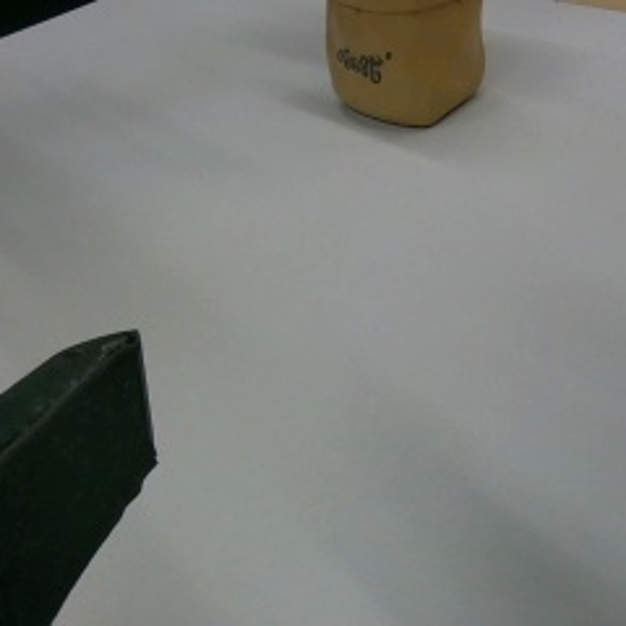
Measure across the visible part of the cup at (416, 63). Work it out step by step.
Physical size ≈ 7.9 cm
Opposite edges: (329, 63), (483, 63)
Apparent size = 483 − 329 = 154 px
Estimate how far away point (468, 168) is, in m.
0.262
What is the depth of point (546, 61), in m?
0.325
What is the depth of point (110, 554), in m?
0.158
